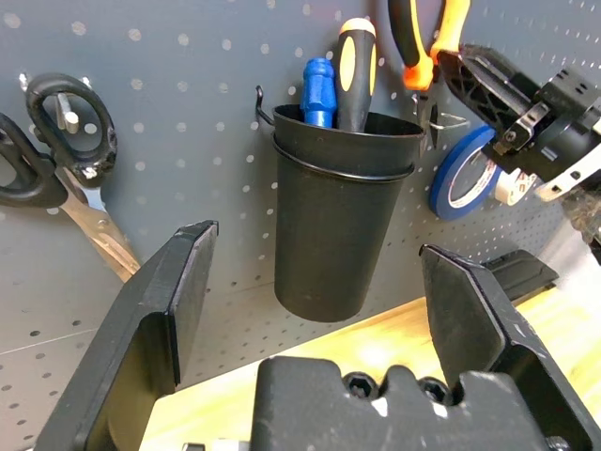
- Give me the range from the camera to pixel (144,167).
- 22.3 centimetres
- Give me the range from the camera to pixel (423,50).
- 25.8 centimetres
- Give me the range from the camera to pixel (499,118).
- 25.1 centimetres
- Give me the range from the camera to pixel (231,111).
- 23.3 centimetres
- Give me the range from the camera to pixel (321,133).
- 16.7 centimetres
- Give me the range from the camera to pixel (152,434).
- 35.1 centimetres
